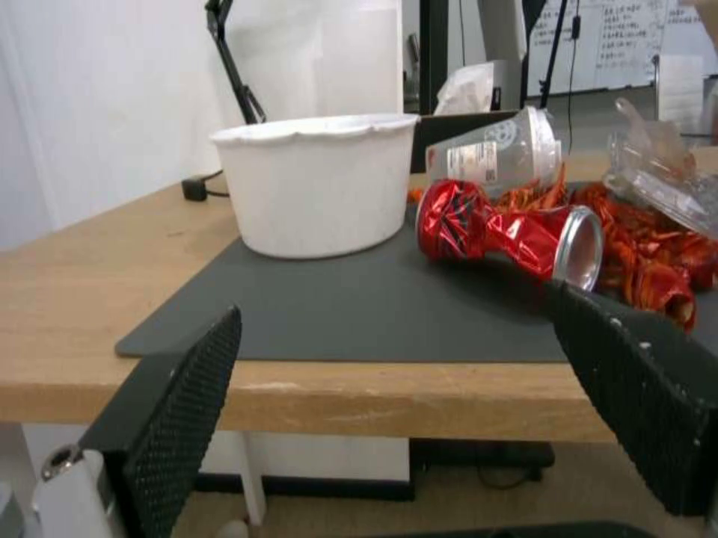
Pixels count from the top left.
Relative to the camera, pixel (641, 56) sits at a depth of 209.8cm.
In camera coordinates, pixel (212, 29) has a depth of 68.5cm.
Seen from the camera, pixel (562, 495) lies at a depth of 110.0cm.
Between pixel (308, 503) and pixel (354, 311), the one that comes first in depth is pixel (354, 311).
